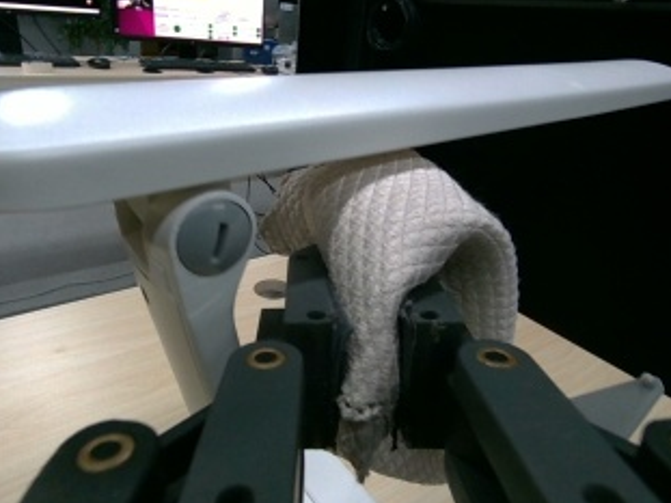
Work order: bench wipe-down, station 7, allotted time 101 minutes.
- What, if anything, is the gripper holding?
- The gripper is holding a pale, textured cloth.
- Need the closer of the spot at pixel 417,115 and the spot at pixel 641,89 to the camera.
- the spot at pixel 417,115
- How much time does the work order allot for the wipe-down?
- 101 minutes
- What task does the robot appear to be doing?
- It appears to be wiping the underside of a white lamp-like bar.
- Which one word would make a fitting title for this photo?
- Cleaning
